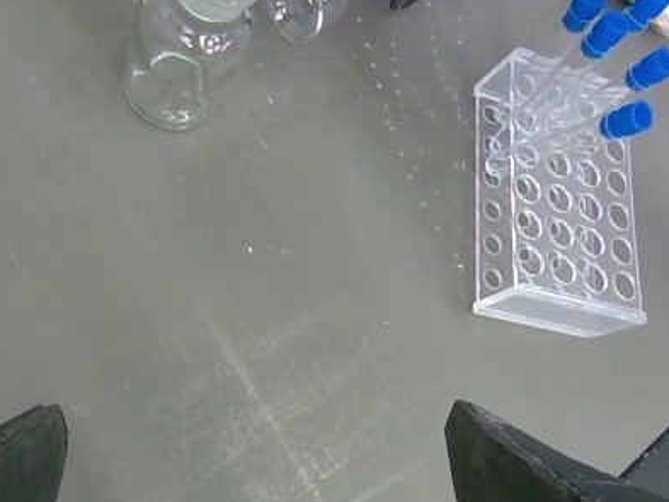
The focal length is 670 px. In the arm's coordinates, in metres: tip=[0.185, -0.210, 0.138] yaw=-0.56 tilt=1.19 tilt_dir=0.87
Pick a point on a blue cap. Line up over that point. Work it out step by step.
Blue cap: at (657, 63)
Spot straight below the gripper: (153, 470)
Error right in the image ~ 0.189 m
Error up in the image ~ 0.166 m
Image right, in the arm's axes = (cos(yaw), sin(yaw)) = (cos(-0.56), sin(-0.56)) = (0.847, -0.531)
Image up, in the arm's axes = (-sin(yaw), cos(yaw)) = (0.531, 0.847)
Move = error right * image right + error up * image up = 0.189 * (0.847, -0.531) + 0.166 * (0.531, 0.847) = (0.248, 0.040) m
Goal = tip + move = (0.185, -0.210) + (0.248, 0.040) = (0.433, -0.170) m
Distance to move = sqrt(0.248**2 + 0.040**2) = 0.251 m
Lined up already (within 0.02 m)? 0.251 >= 0.02, so no
